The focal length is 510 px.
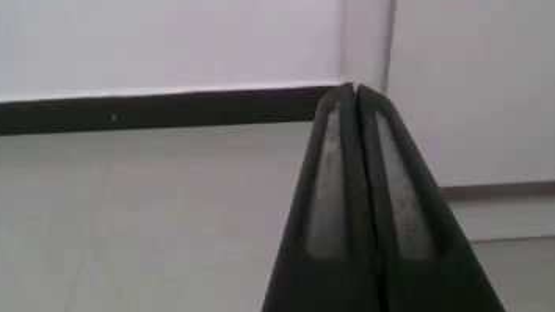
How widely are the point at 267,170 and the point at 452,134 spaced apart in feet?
1.206

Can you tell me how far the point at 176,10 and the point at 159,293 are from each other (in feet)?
1.387

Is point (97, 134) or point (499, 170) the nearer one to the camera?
point (499, 170)

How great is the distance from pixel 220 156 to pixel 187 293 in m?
0.251

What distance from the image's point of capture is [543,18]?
1.561 ft

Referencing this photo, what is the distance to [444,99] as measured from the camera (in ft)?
1.807

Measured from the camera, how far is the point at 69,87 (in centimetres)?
88.5

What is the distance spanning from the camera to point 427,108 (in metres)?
0.559

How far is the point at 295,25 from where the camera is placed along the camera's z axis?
0.807 metres

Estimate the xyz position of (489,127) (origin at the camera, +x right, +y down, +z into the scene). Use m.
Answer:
(0.251, -0.033, 0.587)

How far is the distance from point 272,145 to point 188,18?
0.261 m

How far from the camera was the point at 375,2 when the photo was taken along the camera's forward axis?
19.13 inches

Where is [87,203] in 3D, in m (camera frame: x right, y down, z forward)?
(-0.310, 0.075, 0.858)

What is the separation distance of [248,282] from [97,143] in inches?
15.41

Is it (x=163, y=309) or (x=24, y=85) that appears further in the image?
(x=24, y=85)

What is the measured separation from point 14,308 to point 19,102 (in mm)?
347

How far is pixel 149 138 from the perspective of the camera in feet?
3.067

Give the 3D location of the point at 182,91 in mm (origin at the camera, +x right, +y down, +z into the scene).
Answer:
(-164, -112, 890)

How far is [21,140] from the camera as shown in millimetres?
946

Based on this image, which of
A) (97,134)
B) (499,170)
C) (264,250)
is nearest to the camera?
(499,170)

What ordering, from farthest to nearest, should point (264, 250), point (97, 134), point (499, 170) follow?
point (97, 134)
point (264, 250)
point (499, 170)

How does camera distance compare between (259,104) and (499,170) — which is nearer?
(499,170)

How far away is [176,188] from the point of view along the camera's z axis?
864 mm
